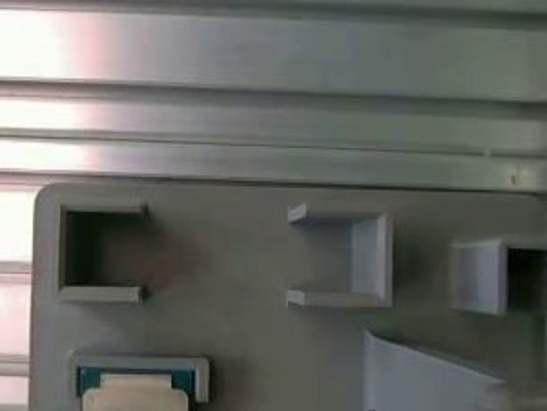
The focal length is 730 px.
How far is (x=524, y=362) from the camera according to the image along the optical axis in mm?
321

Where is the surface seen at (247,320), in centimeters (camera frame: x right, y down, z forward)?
(-1.2, 4.8, 30.5)

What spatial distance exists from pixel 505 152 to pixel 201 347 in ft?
0.515

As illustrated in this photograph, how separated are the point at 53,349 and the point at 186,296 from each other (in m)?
0.060

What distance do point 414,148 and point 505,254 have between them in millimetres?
68

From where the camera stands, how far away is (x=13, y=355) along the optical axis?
0.297m

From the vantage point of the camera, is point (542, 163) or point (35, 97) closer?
point (35, 97)

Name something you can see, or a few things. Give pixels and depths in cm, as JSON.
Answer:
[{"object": "fixture", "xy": [281, 326], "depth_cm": 30.7}]

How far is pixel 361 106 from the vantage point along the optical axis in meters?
0.327

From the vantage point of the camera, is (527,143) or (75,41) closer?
(75,41)

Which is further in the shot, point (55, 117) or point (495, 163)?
point (495, 163)

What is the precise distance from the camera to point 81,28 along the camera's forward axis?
12.26 inches

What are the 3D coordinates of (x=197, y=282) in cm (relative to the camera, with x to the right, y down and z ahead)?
(-3.2, 3.2, 30.3)

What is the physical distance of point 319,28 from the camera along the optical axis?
326 millimetres

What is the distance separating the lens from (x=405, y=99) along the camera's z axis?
329mm

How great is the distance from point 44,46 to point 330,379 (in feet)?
0.619

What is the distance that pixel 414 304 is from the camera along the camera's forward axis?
12.44 inches

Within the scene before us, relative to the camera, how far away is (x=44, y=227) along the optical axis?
0.977 ft
